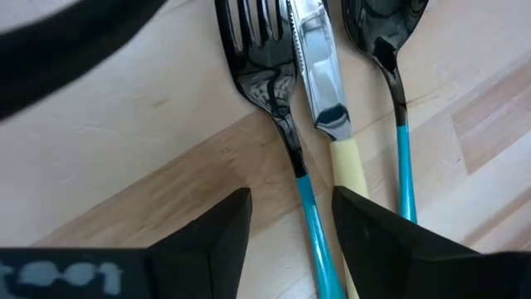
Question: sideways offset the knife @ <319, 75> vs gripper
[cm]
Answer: 1 centimetre to the right.

